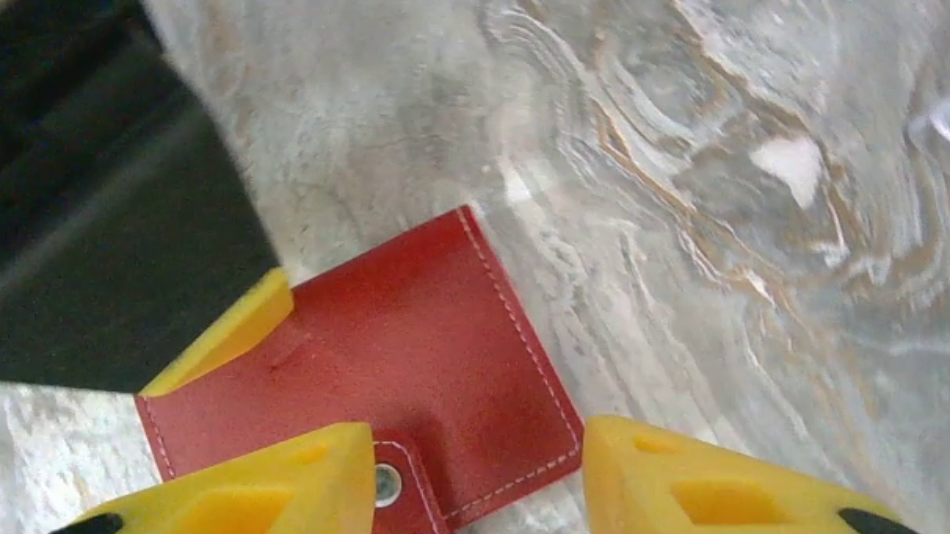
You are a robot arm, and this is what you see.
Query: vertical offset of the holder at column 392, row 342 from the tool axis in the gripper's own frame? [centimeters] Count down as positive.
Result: +2.4
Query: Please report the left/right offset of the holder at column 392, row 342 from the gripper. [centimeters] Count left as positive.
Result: +2.1
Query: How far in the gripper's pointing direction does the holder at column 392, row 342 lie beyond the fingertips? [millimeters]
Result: 59
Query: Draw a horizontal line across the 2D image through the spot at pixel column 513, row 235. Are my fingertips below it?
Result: yes
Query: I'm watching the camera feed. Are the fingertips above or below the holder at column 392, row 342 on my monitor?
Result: below
